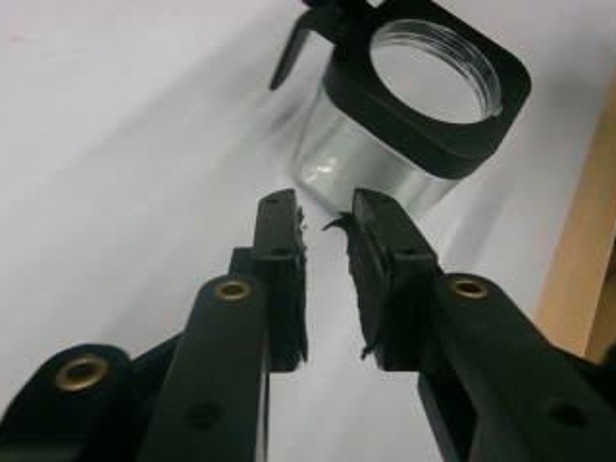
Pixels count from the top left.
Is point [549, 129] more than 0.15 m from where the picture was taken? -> yes
